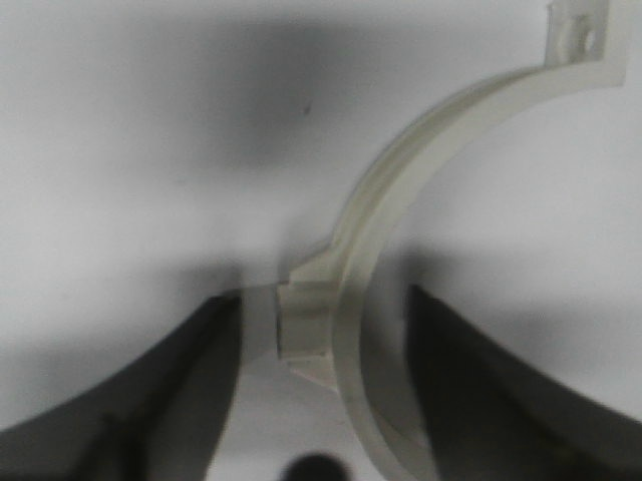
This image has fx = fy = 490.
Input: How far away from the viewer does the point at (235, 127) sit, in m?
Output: 0.112 m.
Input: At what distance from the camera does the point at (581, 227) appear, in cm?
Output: 13.3 cm.
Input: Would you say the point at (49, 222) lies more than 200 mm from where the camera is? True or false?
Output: False.
